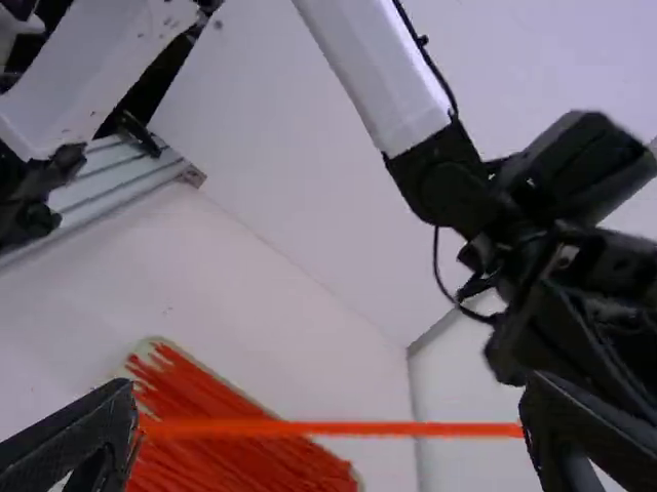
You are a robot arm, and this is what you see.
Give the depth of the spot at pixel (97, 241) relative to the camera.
About 58cm from the camera.
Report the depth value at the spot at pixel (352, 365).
The spot at pixel (352, 365) sits about 79cm away.
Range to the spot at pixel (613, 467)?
It's 7cm away.
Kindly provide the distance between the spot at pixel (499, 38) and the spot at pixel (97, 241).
About 74cm, straight-line.
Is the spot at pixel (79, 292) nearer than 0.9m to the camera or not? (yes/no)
Yes.
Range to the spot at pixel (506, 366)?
That's 23cm.
